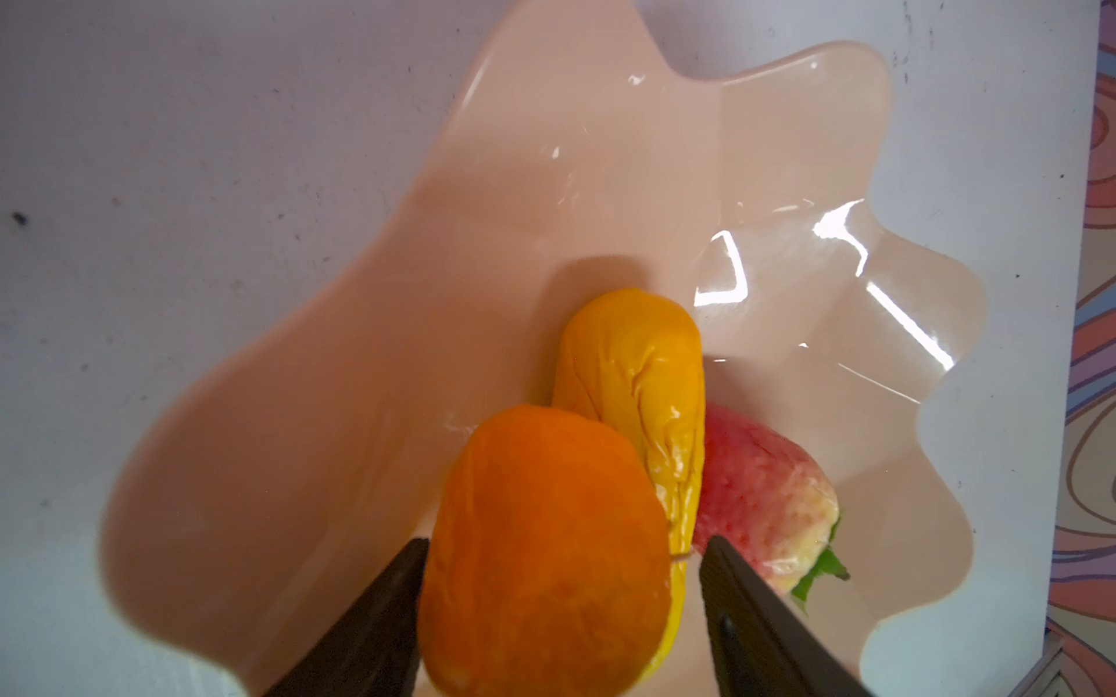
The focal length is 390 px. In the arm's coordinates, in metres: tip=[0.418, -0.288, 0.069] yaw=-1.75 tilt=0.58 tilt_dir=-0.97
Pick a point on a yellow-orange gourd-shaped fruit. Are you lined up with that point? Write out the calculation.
Yellow-orange gourd-shaped fruit: at (544, 601)
Where the gripper would land: (557, 568)
Error right in the image: about -0.013 m
Error up in the image: about 0.011 m, after correcting for the viewing angle (in raw pixels, the point is below the landing spot)
Image right, in the arm's axes = (cos(yaw), sin(yaw)) = (cos(-1.75), sin(-1.75)) = (-0.178, -0.984)
Image up, in the arm's axes = (-sin(yaw), cos(yaw)) = (0.984, -0.178)
Move = error right * image right + error up * image up = -0.013 * (-0.178, -0.984) + 0.011 * (0.984, -0.178) = (0.013, 0.011) m
Target = tip + move = (0.418, -0.288) + (0.013, 0.011) = (0.431, -0.277) m
Length of the move = sqrt(0.013^2 + 0.011^2) = 0.017 m
Lined up (within 0.02 m)? 0.017 < 0.02, so yes
